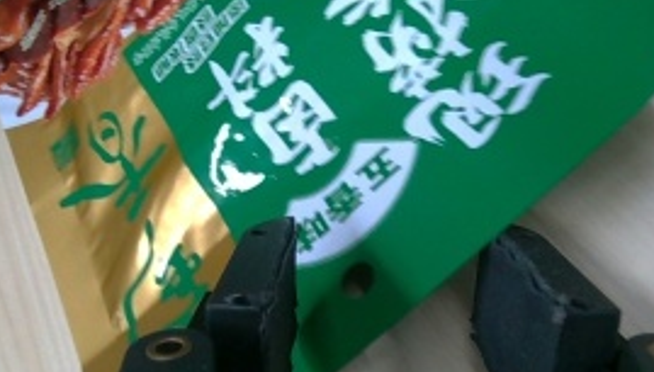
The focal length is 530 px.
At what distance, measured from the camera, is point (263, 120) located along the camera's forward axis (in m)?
0.144

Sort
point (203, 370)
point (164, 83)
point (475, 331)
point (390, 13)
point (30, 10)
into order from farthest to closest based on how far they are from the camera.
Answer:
point (30, 10) → point (164, 83) → point (390, 13) → point (475, 331) → point (203, 370)

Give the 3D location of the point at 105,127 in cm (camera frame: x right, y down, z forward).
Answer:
(-7.2, -1.9, 17.5)

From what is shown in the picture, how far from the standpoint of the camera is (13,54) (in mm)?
217

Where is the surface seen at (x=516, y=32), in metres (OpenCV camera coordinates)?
(0.042, -0.034, 0.119)

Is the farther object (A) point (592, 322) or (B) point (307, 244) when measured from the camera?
(B) point (307, 244)

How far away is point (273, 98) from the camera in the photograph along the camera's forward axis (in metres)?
0.145

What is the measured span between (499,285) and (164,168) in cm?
10.7

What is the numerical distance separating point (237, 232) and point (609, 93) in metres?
0.089

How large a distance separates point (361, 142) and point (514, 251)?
56 millimetres

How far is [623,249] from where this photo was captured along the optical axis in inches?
4.16

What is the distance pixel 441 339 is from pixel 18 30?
209mm

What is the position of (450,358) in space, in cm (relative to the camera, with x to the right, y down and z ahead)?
(2.7, 3.7, 11.2)

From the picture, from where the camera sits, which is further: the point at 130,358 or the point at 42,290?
the point at 42,290

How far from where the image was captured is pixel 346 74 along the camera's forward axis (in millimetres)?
137

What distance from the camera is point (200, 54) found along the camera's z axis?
0.163 meters

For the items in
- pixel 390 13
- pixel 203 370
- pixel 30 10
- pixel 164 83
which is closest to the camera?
pixel 203 370

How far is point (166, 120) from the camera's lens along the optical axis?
16.1 centimetres

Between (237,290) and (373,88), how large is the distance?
0.074 m

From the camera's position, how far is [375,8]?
0.461ft

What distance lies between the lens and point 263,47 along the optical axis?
152 mm

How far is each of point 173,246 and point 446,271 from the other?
80mm

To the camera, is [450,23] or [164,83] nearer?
[450,23]
